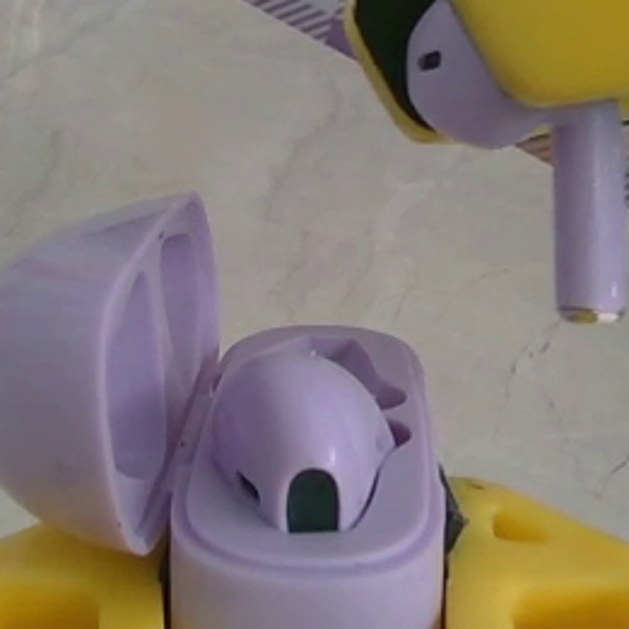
Q1. If the robot grabbed at the view's centre and missed the lid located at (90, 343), on which side of the lid did that attempt land, right or left?
A1. right

Q2. If the two vertical halves of the frame changed places, would the lid be found to the right of the centre line?
A2. yes

